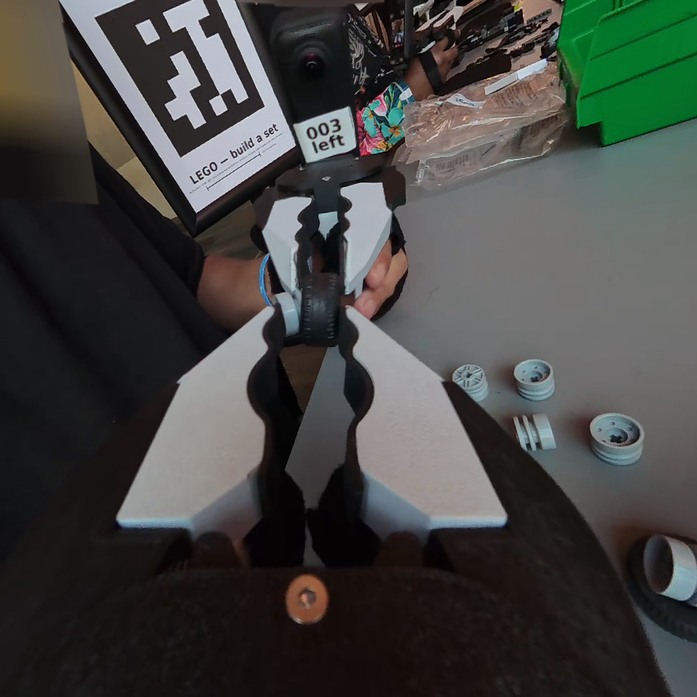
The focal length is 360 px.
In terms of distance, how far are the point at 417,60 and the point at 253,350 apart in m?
0.857

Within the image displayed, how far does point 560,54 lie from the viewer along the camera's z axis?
1.412ft

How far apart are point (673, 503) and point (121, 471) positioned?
19.6 cm

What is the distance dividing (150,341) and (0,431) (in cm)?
11.2

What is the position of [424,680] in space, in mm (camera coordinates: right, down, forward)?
(8, 39, 44)

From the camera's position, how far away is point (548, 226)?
0.310 metres

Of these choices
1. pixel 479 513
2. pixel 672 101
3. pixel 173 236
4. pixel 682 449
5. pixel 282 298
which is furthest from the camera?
pixel 173 236

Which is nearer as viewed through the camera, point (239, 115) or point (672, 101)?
point (672, 101)

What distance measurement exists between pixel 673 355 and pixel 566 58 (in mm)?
385

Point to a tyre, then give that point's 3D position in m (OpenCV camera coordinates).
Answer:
(321,310), at (-0.011, -0.014, 0.136)

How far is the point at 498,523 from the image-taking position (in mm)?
66

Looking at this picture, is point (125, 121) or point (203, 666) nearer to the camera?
point (203, 666)

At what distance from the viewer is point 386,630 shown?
0.047 meters

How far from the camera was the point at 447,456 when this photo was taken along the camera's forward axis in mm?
77

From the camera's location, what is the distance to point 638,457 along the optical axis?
0.556ft

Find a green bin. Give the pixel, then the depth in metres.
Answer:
(655, 31), 0.286 metres

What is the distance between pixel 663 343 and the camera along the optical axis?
0.670ft

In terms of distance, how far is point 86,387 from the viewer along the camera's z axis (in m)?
0.231

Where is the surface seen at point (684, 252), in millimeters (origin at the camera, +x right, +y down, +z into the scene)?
(198, -58, 239)

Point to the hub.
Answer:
(286, 312)
